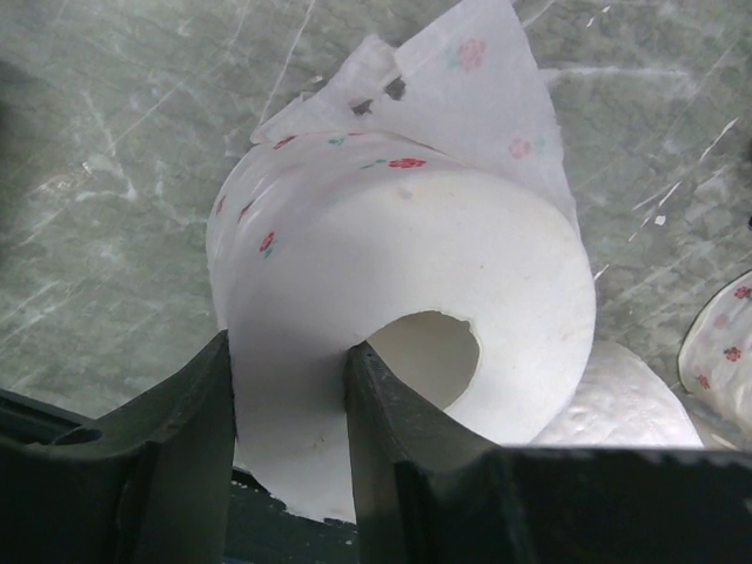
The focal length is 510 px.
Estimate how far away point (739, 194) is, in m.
0.295
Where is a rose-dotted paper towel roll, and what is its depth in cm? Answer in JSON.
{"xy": [750, 346], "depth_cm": 30.2}
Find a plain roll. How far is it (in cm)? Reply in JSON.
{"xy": [376, 243], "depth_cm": 12.1}
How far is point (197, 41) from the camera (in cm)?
19.8
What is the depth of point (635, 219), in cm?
28.6
